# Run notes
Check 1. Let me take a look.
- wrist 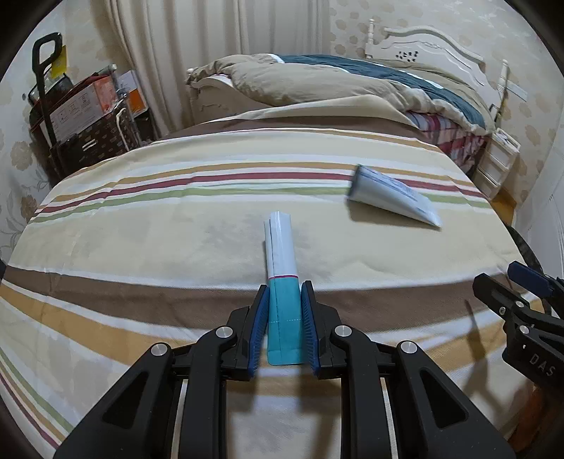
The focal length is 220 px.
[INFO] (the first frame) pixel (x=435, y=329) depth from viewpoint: 10.5 cm
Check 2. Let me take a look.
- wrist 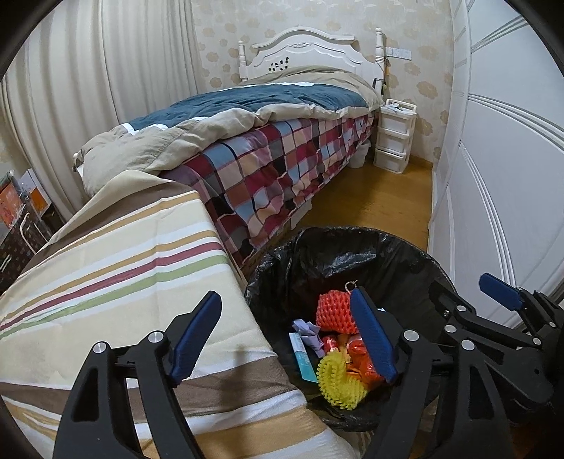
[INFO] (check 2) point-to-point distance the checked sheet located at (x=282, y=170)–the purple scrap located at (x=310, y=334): 53.0 cm
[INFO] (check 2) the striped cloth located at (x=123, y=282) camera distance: 17.0 cm
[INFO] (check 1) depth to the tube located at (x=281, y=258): 12.5 cm
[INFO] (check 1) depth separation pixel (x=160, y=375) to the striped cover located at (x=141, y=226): 11.6 cm
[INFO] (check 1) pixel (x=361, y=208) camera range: 17.3 cm
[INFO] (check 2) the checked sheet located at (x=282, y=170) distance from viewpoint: 67.7 cm
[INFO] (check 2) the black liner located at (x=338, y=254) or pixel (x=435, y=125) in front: The black liner located at (x=338, y=254)
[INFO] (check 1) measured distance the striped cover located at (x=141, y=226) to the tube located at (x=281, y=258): 13.6 cm
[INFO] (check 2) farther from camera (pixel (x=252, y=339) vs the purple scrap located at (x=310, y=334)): The purple scrap located at (x=310, y=334)
